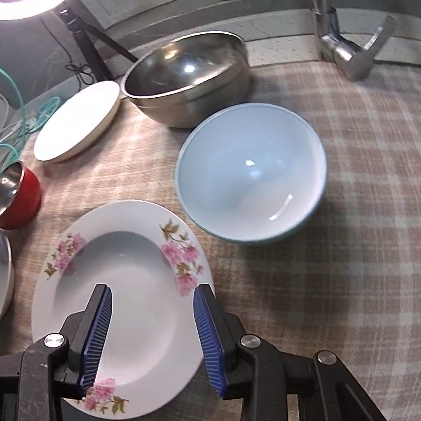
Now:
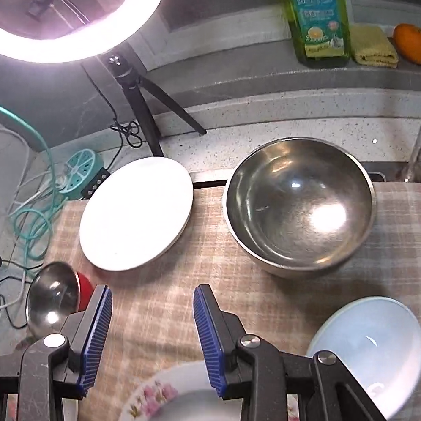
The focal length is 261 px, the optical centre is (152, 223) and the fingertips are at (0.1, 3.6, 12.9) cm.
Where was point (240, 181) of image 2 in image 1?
[141, 68]
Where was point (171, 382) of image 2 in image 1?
[80, 232]
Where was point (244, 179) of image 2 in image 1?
[145, 66]
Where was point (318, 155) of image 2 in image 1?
[206, 42]
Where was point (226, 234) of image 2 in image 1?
[142, 120]
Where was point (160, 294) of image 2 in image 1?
[87, 173]
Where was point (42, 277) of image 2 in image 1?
[1, 178]
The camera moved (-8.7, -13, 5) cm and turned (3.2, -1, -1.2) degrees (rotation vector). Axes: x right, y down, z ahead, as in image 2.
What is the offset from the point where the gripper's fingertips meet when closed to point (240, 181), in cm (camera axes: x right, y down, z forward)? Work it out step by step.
In image 1: (141, 68)
Lens distortion: too large to triangulate
Estimated depth: about 23.5 cm
Right of the camera: about 8.3 cm
Down from the camera: about -3.9 cm
Offset = (right, down, depth) - fingertips = (8.3, -3.9, 23.5) - (0.1, 3.6, 12.9) = (8.2, -7.5, 10.6) cm
Between the fingers? no
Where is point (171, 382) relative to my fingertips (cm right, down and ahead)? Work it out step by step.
In image 1: (80, 232)
Lens distortion: too large to triangulate
Estimated depth: about 20.5 cm
Right of the camera: about 1.7 cm
Down from the camera: about 14.4 cm
Offset = (right, down, depth) - fingertips = (1.7, 14.4, 20.5) - (0.1, 3.6, 12.9) = (1.6, 10.8, 7.6) cm
Between the fingers? no
